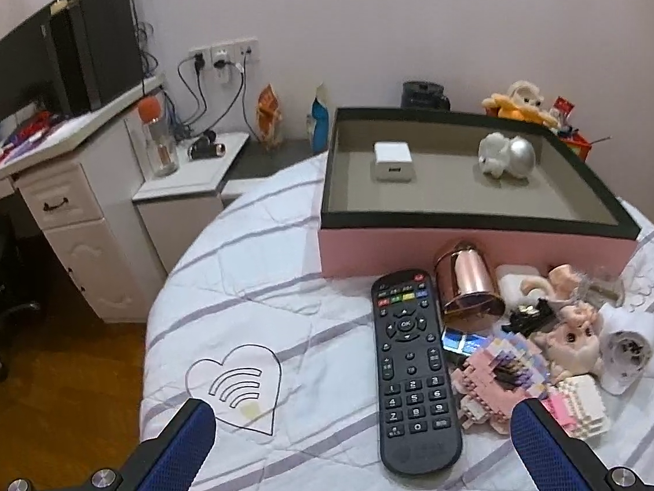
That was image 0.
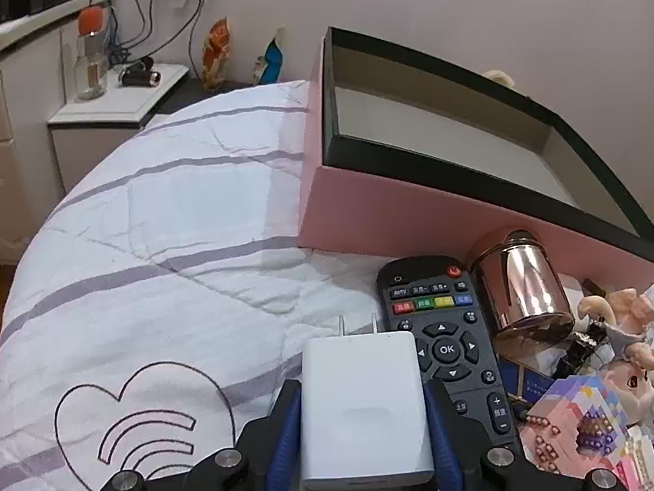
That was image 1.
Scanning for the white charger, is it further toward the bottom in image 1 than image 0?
Yes.
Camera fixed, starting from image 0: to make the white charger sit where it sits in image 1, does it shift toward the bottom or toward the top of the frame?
Toward the bottom.
